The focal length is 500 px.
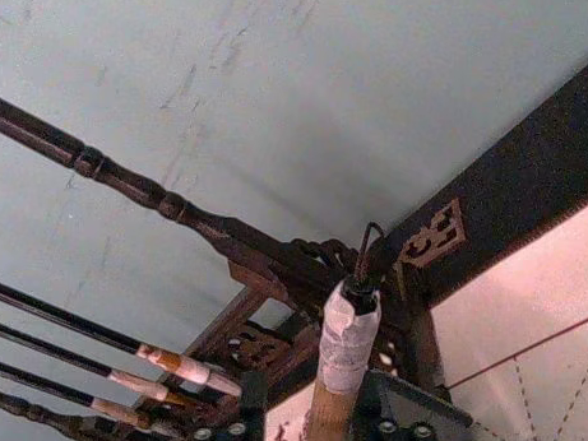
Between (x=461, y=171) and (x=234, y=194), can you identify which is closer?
(x=461, y=171)

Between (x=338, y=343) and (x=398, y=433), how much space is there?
0.029m

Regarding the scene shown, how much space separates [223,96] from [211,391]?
0.203 metres

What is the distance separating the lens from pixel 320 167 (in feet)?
1.156

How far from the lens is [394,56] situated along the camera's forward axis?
0.294 metres

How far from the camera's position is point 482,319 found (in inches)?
10.09

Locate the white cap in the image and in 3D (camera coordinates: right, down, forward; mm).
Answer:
[342,332], at (13, 31, 137)

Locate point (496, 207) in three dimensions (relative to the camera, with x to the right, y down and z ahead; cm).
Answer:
(11.6, -0.8, 28.9)

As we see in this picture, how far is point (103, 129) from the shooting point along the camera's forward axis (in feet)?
1.119

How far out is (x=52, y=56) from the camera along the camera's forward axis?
1.002ft

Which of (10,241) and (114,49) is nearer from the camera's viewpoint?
(114,49)

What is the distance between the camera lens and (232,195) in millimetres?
376

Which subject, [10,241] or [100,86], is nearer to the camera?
[100,86]

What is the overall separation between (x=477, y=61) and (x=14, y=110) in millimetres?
242

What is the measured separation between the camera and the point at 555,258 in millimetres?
234

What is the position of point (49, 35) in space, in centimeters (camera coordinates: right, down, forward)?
(-14.6, -11.0, 29.6)

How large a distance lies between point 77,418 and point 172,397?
11.3cm

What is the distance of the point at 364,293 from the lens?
133mm
